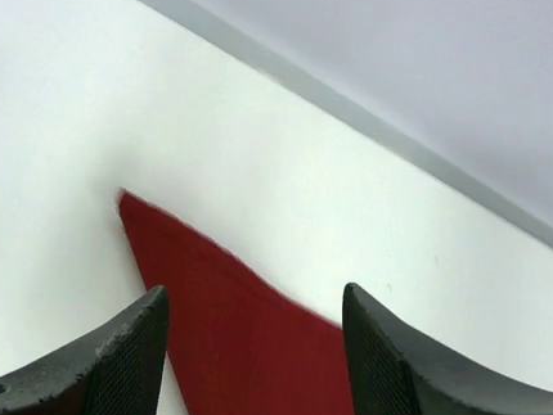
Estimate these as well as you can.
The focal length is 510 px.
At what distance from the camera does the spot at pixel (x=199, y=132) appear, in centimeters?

Roughly 31.7 cm.

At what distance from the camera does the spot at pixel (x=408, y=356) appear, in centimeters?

Roughly 9.3 cm.

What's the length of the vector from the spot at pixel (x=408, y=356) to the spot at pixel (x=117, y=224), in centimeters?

Roughly 21.4 cm.

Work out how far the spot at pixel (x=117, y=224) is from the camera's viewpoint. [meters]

Roughly 0.275 m.

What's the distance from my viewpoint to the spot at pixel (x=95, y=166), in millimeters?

Roughly 277 mm.

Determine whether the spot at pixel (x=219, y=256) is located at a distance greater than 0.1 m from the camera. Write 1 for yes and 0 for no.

1

